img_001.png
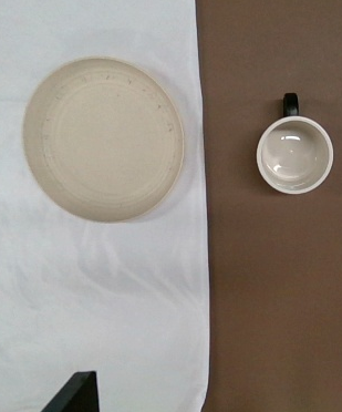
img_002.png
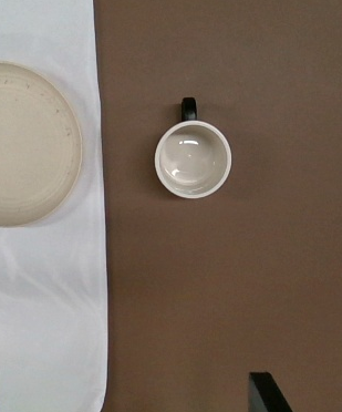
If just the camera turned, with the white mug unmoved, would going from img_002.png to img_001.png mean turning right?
no
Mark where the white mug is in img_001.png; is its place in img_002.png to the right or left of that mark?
left
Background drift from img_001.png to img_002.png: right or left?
left
